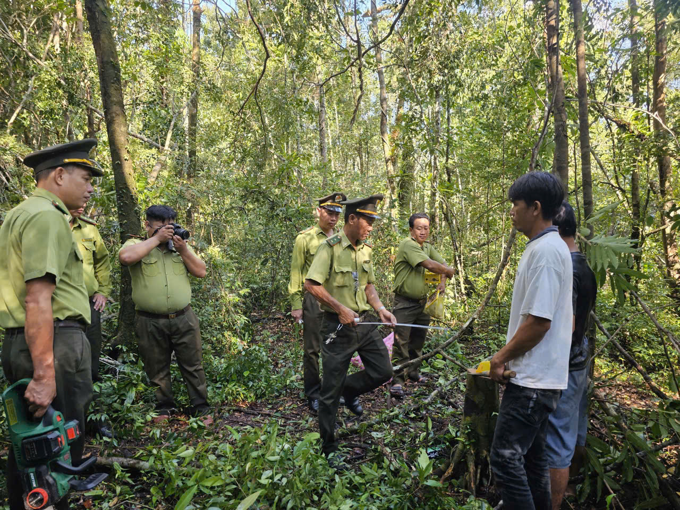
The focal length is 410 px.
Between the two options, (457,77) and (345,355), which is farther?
(457,77)

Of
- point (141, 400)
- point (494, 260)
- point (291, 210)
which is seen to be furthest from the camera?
point (494, 260)

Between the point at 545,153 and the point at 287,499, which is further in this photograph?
the point at 545,153

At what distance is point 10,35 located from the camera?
709 cm

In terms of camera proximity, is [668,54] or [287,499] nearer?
[287,499]

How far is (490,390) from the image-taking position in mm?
2879

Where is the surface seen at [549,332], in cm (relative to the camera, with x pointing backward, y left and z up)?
(-226, -115, -43)

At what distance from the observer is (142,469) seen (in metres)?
2.84

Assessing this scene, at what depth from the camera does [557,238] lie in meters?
2.25

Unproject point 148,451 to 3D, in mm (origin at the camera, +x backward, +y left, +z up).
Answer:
(-3062, 1429, -1464)

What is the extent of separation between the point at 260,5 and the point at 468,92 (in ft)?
15.1

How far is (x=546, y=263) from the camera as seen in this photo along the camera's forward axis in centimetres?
218

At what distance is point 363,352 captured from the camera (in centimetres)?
358

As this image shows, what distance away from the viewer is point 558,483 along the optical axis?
2562 millimetres

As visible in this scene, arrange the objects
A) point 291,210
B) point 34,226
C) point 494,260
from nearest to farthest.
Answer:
point 34,226, point 291,210, point 494,260

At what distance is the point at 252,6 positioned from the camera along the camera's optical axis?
4855 millimetres

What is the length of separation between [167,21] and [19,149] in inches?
124

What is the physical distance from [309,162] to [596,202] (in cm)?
723

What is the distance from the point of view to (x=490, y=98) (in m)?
7.63

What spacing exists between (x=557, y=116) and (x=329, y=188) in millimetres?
5095

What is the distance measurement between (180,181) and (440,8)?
15.0 ft

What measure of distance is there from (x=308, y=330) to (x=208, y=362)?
4.81ft

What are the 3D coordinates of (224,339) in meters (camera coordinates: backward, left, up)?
(-5.57, 1.56, -1.15)
